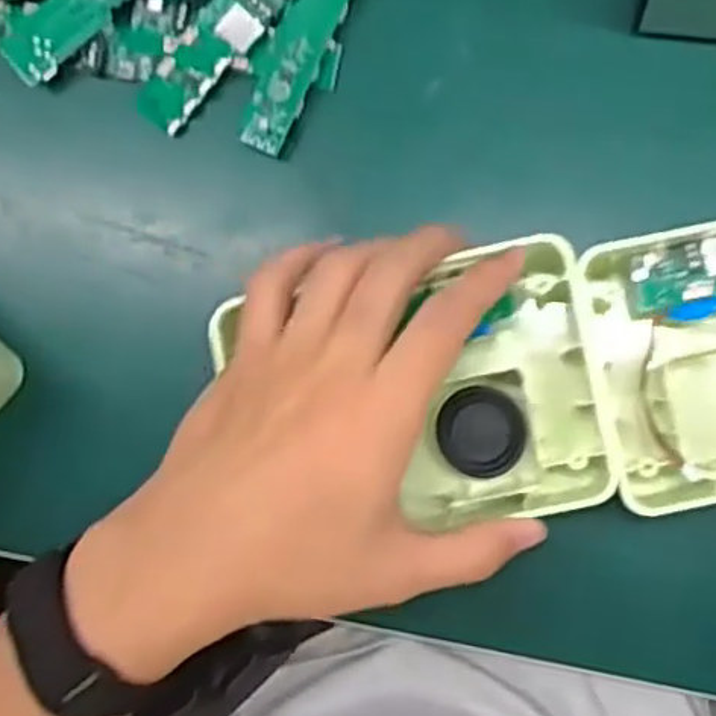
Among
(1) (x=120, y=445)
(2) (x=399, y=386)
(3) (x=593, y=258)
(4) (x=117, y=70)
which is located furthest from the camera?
(1) (x=120, y=445)

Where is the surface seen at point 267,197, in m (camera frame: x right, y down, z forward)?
(-0.036, -0.070, 0.404)

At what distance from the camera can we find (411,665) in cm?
44.5

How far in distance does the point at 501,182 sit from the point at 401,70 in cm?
6.6

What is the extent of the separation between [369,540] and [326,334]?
7.4cm

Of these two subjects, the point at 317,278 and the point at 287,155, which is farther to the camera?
the point at 287,155

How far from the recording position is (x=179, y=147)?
1.351 ft

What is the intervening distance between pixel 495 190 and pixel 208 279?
0.132 m

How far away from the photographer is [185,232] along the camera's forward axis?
1.351 feet

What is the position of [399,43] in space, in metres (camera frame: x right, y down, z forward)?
(0.021, -0.137, 0.396)

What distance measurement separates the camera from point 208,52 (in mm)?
404

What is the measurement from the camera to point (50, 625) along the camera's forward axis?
31.0 cm

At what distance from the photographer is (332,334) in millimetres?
316

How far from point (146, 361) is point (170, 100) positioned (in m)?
0.119

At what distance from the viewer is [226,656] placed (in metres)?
0.327

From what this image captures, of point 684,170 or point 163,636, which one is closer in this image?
point 163,636

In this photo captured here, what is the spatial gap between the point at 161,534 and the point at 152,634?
3.2 cm

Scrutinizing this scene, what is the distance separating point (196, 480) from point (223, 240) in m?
0.132

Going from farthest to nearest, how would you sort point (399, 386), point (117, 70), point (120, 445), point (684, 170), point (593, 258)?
point (120, 445) → point (117, 70) → point (684, 170) → point (593, 258) → point (399, 386)

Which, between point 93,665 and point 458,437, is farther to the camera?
point 458,437

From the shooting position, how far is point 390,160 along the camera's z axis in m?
0.398

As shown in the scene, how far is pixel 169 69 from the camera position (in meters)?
0.406

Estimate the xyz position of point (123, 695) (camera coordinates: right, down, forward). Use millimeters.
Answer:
(-76, 113, 309)
